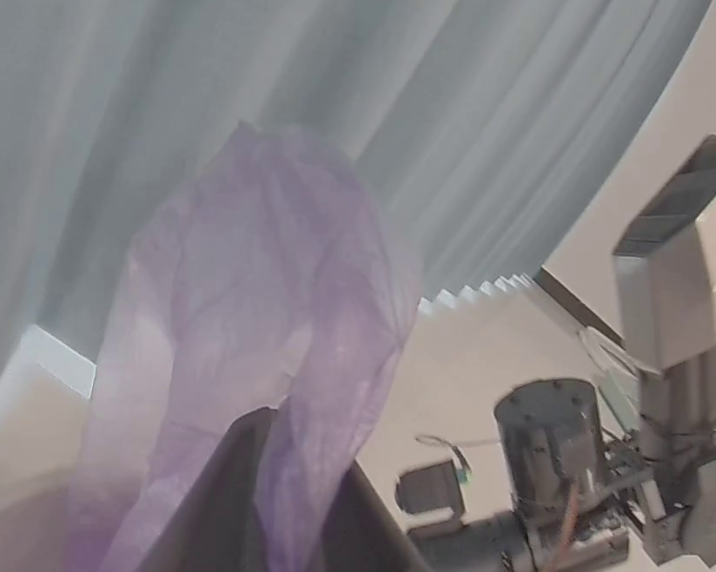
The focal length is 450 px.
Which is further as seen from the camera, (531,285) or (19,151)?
(531,285)

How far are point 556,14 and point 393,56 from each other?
46.0cm

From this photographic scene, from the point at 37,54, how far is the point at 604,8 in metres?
1.11

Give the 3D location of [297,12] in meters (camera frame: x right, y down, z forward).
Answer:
(-0.048, -0.243, 0.351)

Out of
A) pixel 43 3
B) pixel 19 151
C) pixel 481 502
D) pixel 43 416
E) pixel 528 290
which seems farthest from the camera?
pixel 528 290

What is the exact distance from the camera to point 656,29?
4.056 ft

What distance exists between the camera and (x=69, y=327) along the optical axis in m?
0.53

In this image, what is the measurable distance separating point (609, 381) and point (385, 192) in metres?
1.44

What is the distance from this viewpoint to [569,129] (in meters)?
1.21

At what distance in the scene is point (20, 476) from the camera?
16.39 inches

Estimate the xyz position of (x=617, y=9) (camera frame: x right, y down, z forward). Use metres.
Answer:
(0.670, -0.629, 0.910)

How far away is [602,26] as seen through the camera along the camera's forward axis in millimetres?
914

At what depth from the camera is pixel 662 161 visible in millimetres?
1989

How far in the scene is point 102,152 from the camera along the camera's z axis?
0.41 metres

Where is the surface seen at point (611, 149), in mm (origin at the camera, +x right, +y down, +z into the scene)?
(1107, -530, 1786)

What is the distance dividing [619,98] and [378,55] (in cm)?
132.0

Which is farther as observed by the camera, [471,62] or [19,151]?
[471,62]

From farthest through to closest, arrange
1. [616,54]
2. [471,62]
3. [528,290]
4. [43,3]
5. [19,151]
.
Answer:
1. [528,290]
2. [616,54]
3. [471,62]
4. [19,151]
5. [43,3]

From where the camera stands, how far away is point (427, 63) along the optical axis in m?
0.62

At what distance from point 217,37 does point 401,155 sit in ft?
1.35

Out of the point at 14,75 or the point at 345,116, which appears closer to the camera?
the point at 14,75

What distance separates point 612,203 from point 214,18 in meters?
2.30

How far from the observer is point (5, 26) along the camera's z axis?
0.739 ft
